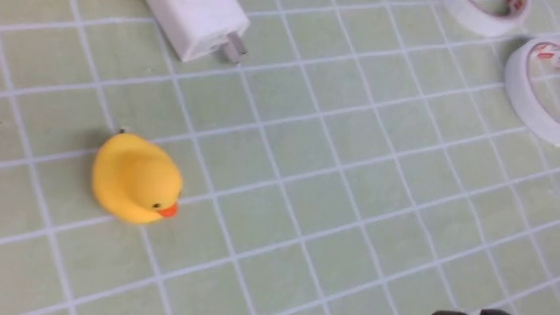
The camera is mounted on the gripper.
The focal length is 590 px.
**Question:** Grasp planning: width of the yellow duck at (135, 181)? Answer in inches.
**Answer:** 2.0 in

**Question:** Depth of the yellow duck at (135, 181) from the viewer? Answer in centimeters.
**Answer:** 30.0 cm

